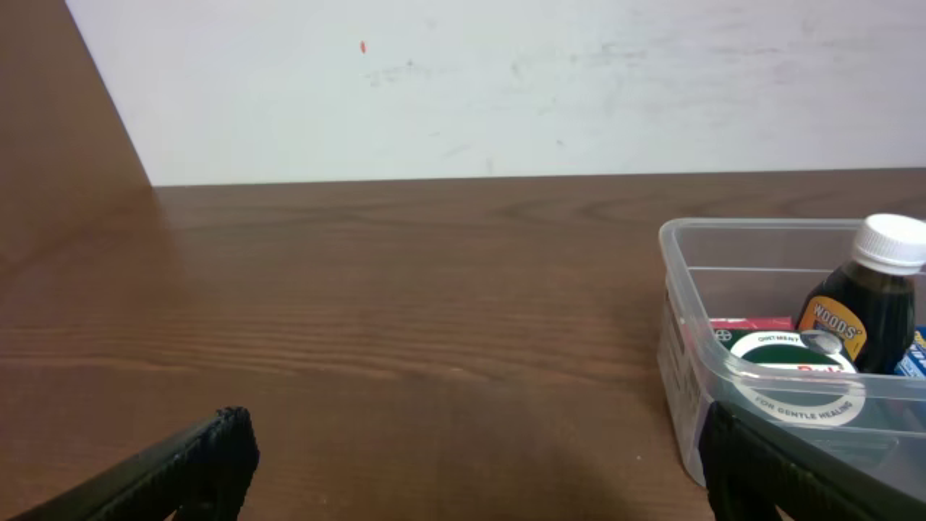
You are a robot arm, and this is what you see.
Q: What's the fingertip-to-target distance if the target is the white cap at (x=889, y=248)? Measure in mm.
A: 253 millimetres
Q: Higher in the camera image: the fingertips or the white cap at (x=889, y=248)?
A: the white cap at (x=889, y=248)
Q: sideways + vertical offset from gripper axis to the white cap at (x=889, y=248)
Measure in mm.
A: right by 210 millimetres, down by 23 millimetres
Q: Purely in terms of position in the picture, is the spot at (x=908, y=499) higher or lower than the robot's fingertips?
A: lower
